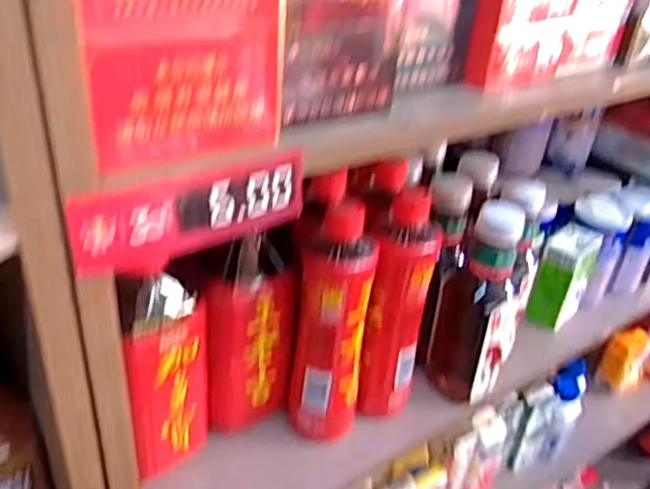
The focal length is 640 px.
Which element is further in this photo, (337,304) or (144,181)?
(337,304)

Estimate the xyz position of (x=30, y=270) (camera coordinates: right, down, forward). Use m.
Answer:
(-0.133, 0.012, 0.289)

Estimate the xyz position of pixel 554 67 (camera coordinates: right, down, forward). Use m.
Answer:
(0.185, -0.142, 0.518)

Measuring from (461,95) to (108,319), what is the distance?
286mm

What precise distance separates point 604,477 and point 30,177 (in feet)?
4.750

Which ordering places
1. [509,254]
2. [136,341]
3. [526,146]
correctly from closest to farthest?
[136,341] < [509,254] < [526,146]

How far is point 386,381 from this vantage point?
0.601 meters

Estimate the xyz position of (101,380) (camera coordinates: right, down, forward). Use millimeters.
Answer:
(-119, 73, 342)

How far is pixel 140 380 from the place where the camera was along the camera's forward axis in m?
0.472

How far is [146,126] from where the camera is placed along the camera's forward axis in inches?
11.87

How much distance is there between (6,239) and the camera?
27.5cm

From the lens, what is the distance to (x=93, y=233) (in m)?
0.296

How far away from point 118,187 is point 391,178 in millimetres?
327

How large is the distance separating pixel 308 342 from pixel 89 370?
231mm

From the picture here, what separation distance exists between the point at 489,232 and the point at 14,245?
1.338 feet

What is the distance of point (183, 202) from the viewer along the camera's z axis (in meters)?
0.317

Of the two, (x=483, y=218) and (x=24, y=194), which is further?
(x=483, y=218)

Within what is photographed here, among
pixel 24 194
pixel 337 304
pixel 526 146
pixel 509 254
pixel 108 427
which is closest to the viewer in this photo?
pixel 24 194

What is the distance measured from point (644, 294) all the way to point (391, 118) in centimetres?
64.6

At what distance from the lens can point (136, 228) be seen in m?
0.306

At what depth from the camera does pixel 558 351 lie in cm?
78.2

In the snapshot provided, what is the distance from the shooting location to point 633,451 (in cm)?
136.5

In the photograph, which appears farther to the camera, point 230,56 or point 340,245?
point 340,245
